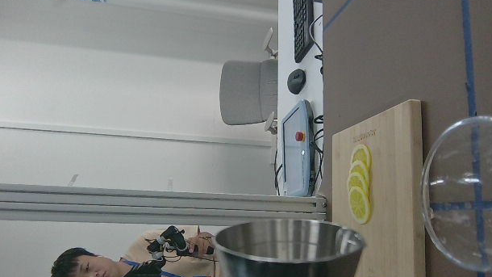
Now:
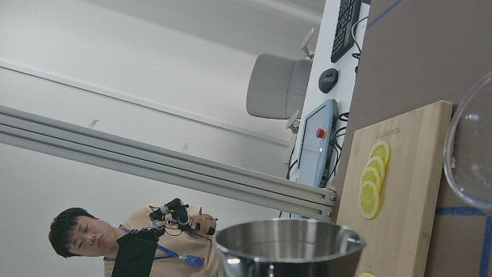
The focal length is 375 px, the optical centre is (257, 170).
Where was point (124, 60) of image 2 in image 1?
[90, 93]
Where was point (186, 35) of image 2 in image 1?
[148, 55]
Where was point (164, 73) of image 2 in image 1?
[134, 99]
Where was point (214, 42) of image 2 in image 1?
[177, 57]
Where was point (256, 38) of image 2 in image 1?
[219, 48]
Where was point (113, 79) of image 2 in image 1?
[83, 114]
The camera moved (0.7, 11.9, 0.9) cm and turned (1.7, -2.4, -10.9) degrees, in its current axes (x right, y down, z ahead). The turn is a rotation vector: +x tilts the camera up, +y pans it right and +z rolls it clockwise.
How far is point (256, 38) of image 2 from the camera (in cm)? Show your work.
In image 1: (219, 48)
Lens distortion: small
Without the rotation = (219, 48) rotated by (-1.7, 2.4, 10.9) degrees = (257, 57)
Disparity in y = 57 - 38 = 19 px
Pixels from centre = 57 - 170 = -113 px
Depth = (focal length * move down - pixels from centre * move ahead) / disparity = (375 * 11.9 - (-113) * 0.9) / 19 = (4462.5 - (-101.7)) / 19 = 4564.2 / 19 = 240.2 cm
